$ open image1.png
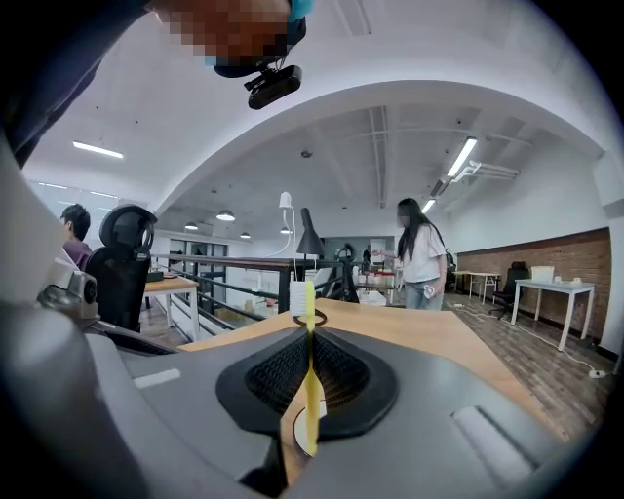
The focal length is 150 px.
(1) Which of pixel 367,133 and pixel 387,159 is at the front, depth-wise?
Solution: Pixel 367,133.
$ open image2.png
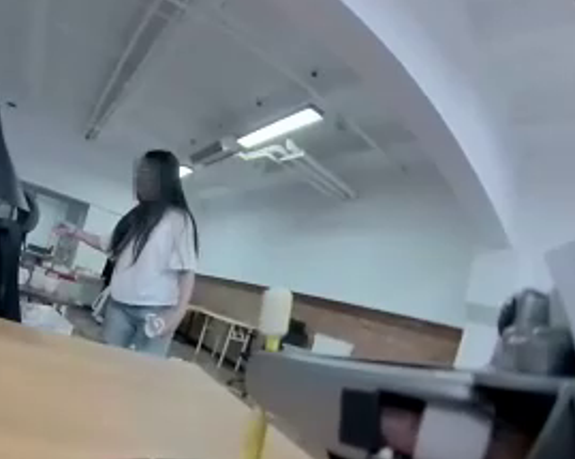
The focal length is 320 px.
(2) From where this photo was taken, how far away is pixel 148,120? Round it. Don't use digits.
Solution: Four hundred thirty-five centimetres.
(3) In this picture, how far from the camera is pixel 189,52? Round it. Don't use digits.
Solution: Three hundred thirteen centimetres.
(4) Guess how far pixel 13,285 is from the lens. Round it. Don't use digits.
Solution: Seventy-nine centimetres.
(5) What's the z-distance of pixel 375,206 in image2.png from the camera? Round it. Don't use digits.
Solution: Four hundred thirteen centimetres.
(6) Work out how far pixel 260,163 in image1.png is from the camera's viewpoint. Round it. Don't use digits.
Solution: Two hundred ninety-five centimetres.
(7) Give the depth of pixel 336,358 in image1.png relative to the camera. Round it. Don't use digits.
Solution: Seven centimetres.
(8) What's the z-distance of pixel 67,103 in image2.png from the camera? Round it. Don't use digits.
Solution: Three hundred ninety-seven centimetres.
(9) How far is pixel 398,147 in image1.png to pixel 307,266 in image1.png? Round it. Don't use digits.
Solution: Three hundred twelve centimetres.
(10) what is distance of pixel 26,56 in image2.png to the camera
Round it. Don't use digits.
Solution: Two hundred eighty-eight centimetres.
